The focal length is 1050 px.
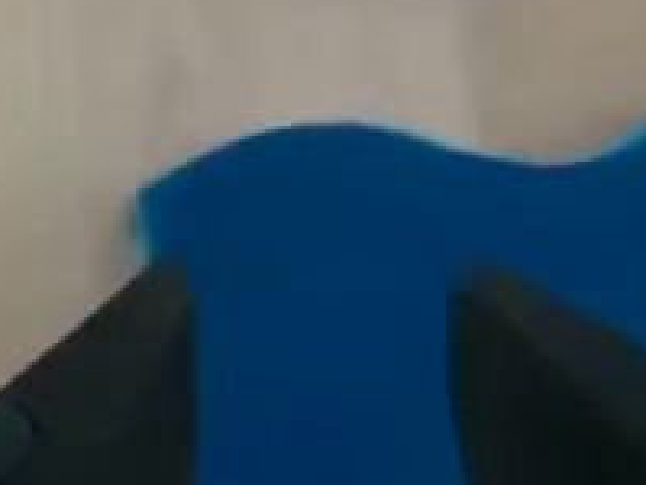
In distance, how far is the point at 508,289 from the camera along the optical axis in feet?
0.325

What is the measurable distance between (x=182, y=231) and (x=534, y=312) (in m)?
0.096

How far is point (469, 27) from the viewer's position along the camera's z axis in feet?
0.662

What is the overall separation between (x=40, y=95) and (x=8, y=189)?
1.7 cm

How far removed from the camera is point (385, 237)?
19.0 centimetres

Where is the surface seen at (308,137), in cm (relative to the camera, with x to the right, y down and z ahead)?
(-0.3, -1.9, 18.8)

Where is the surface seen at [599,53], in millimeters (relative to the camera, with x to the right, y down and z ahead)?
(54, -38, 209)

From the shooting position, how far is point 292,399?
183 mm

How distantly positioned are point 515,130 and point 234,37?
0.057 metres

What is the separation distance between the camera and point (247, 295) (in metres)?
0.182

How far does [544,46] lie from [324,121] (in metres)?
0.048

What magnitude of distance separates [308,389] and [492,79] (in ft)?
0.227

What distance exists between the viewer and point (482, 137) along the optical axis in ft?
0.661

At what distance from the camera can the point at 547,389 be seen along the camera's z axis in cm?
8.6

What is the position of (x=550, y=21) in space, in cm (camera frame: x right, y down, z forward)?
(4.4, -4.4, 20.7)

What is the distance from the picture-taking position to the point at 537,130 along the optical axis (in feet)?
0.672

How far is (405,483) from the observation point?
19.0cm
